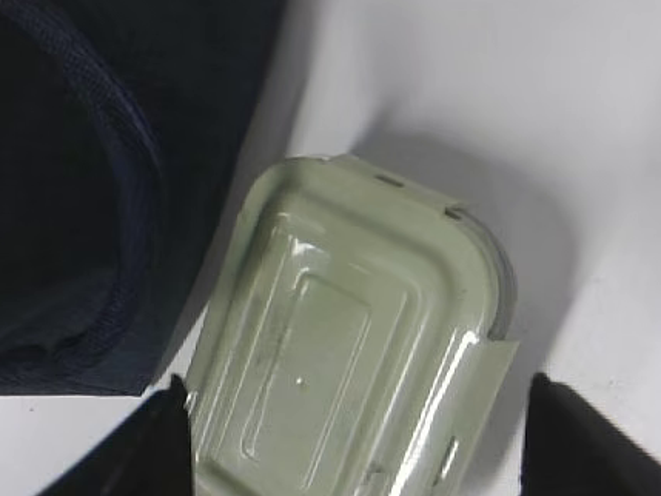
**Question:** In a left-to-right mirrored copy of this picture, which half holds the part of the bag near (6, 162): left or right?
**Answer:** right

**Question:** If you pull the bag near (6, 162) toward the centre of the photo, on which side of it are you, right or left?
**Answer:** right

